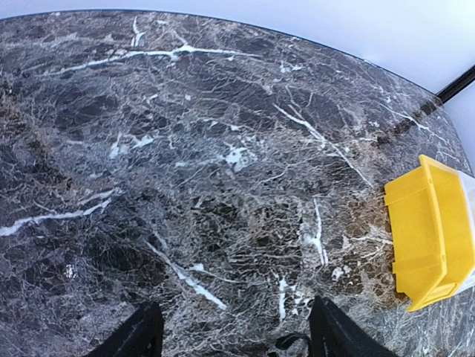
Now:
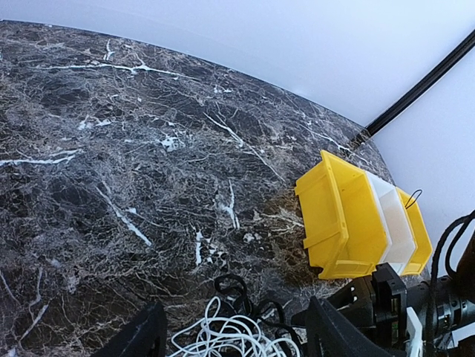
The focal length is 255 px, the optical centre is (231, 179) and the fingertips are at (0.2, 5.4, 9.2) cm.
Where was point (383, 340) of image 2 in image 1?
out of view
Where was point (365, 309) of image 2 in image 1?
out of view
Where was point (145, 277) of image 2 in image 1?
[221, 347]
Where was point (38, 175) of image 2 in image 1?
[68, 235]
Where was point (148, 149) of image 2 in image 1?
[209, 173]
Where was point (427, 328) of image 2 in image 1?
out of view
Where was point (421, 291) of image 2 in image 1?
out of view
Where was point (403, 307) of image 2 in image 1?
out of view
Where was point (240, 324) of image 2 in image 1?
out of view
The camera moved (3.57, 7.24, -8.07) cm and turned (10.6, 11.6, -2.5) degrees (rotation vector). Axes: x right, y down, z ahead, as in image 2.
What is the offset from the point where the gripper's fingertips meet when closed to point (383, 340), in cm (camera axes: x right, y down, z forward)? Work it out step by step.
Match in image 1: out of view, so can't triangulate
Depth by eye ≈ 15.4 cm
Right of the camera ≈ 12.5 cm
Down from the camera ≈ 13.1 cm
Offset = (right, down, depth) − fingertips = (12.5, 13.1, 15.4) − (0.2, 5.4, 9.2) = (12.3, 7.7, 6.2) cm
Would closing now pinch that exact spot? no
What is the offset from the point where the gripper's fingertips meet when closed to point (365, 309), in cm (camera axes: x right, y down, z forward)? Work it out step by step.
Match in image 1: out of view, so can't triangulate
Depth by eye ≈ 16.4 cm
Right of the camera ≈ 10.6 cm
Down from the camera ≈ 10.3 cm
Offset = (right, down, depth) − fingertips = (10.6, 10.3, 16.4) − (0.2, 5.4, 9.2) = (10.4, 4.9, 7.2) cm
Would closing now pinch that exact spot? no
